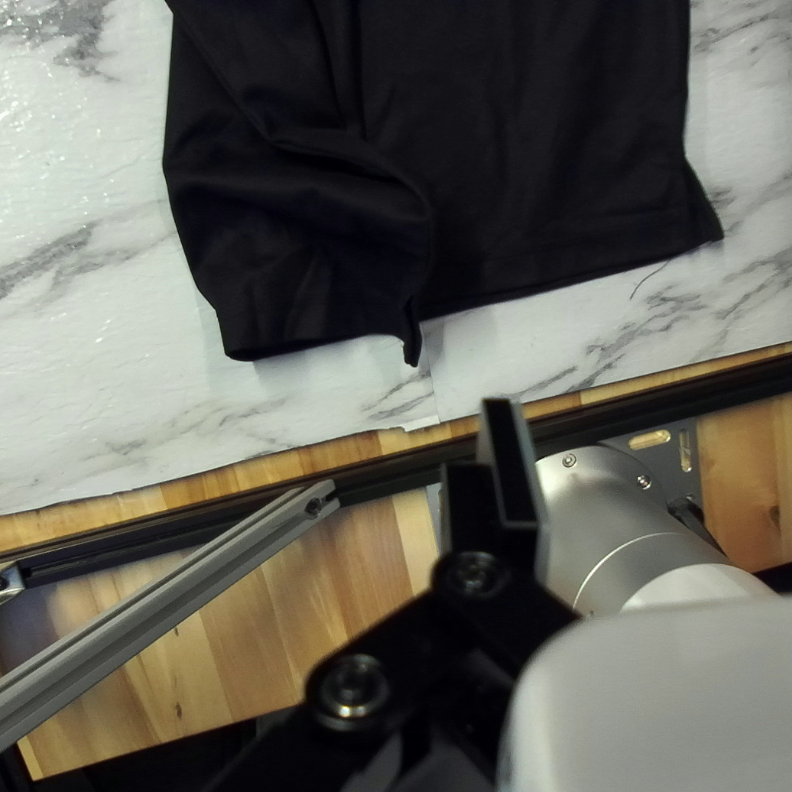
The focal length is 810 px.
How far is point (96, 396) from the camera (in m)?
0.461
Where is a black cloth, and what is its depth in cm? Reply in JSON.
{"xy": [450, 187], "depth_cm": 46.3}
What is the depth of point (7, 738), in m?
0.325
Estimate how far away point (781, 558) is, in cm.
58.9
